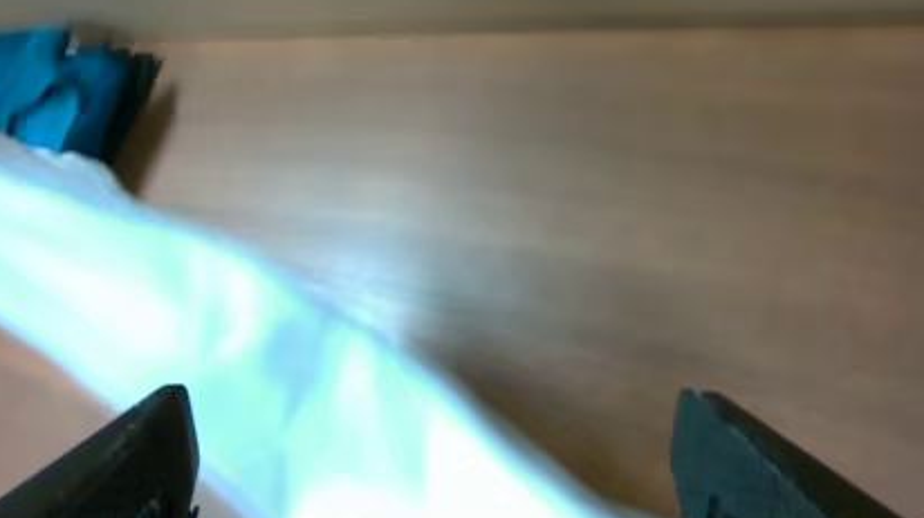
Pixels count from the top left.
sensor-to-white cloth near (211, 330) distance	0.269 m
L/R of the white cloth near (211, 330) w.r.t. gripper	left
